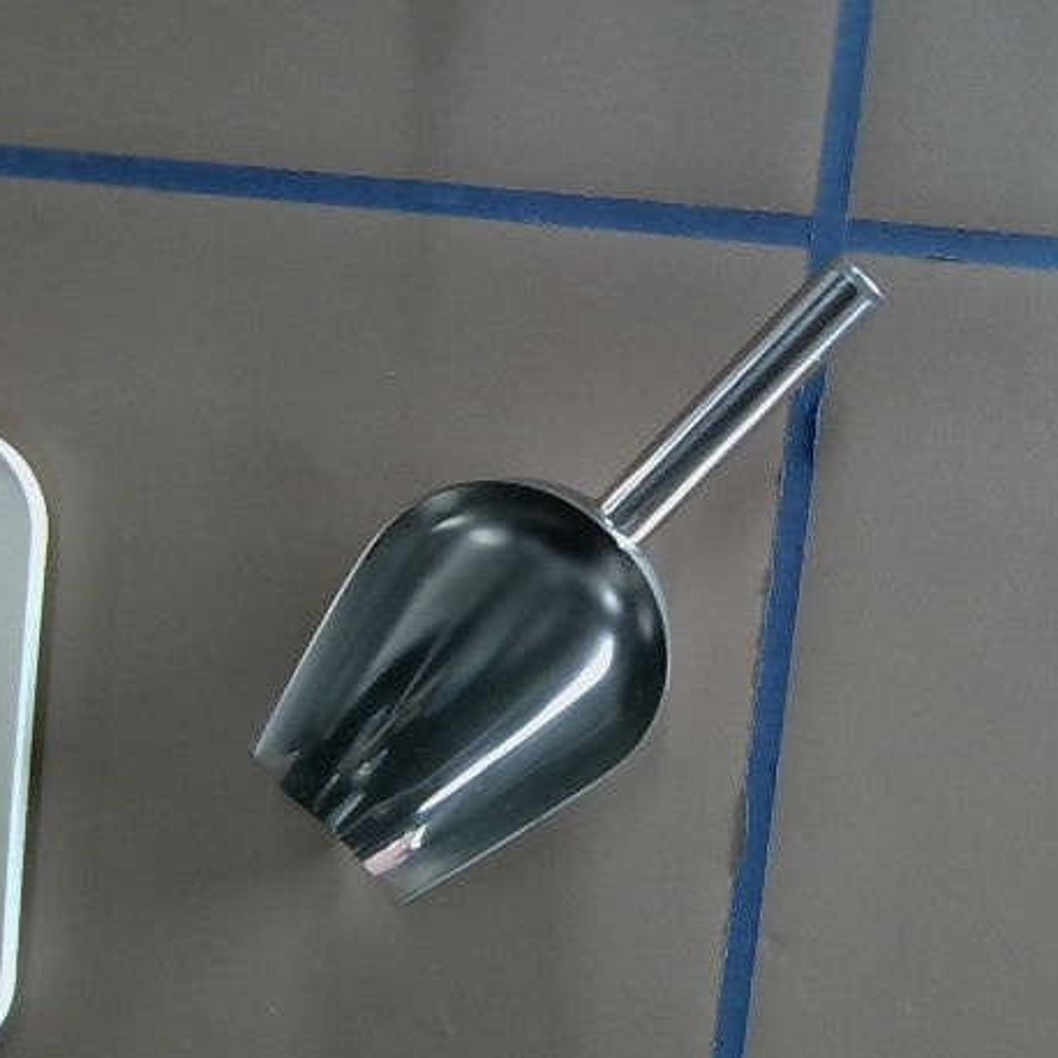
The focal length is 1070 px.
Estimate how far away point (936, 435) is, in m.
0.34
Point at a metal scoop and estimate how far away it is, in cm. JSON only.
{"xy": [477, 680], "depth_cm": 31.9}
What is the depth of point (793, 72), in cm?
33.0
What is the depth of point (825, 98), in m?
0.33
